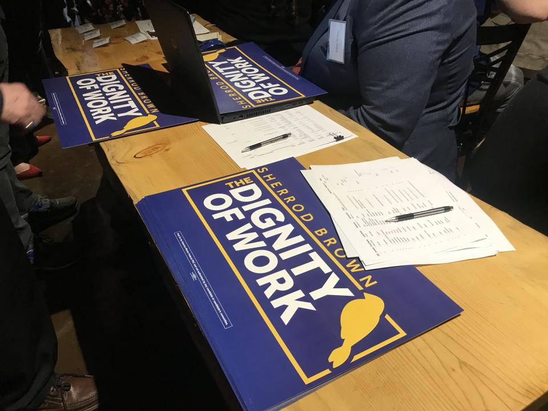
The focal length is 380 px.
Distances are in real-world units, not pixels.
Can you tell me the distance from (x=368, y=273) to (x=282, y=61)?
5.79 feet

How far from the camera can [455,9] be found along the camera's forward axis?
0.93 metres

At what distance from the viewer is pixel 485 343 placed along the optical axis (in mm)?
521

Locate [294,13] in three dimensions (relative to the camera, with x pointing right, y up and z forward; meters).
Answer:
(0.12, 1.08, 2.13)

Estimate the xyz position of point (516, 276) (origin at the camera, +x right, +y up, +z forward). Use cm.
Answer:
(39, -12, 62)

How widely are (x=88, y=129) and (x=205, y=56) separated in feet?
1.97

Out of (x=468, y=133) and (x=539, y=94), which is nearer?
(x=539, y=94)

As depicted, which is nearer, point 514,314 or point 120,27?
point 514,314

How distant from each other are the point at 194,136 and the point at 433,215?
0.60 metres

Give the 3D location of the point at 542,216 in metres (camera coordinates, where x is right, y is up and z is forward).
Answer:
(0.67, -0.03, 0.94)

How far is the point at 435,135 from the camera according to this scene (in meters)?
1.14

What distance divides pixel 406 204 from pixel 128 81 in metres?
0.96

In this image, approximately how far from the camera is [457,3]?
0.93 m

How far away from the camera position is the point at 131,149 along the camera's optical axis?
906 millimetres

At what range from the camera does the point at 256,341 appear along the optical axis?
508mm

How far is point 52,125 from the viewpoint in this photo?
2.62 m

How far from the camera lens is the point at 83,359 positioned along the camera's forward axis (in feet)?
4.30

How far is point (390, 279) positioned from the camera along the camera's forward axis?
597 mm

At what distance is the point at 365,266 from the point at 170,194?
0.41 meters

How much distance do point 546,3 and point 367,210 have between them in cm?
129

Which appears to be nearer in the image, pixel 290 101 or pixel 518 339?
pixel 518 339

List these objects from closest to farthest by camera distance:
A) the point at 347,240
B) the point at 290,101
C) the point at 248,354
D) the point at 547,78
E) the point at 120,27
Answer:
the point at 248,354
the point at 347,240
the point at 547,78
the point at 290,101
the point at 120,27

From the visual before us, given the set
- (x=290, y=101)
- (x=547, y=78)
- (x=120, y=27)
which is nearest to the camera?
(x=547, y=78)
